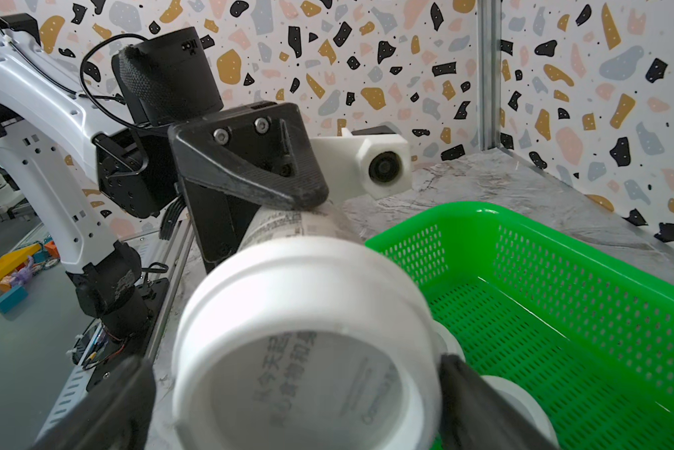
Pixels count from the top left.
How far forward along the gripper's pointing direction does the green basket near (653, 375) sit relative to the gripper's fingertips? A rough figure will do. It's 13 centimeters.
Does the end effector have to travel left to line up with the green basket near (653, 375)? nope
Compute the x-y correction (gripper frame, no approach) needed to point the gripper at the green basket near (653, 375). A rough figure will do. The gripper should go 32 centimeters to the right and 19 centimeters down.
